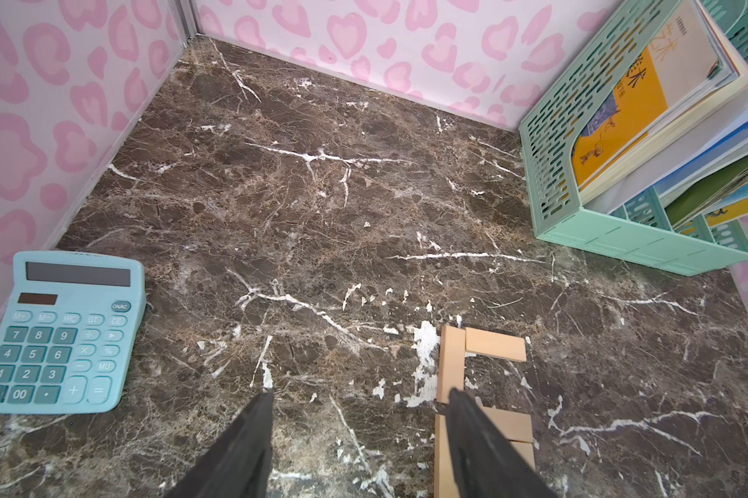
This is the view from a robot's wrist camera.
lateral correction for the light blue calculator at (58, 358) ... Left.
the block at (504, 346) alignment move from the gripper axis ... Right: 196 mm / down: 196 mm.
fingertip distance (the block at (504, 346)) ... 354 mm.
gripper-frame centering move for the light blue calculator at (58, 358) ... Left: 293 mm / down: 123 mm.
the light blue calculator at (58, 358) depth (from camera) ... 270 mm.
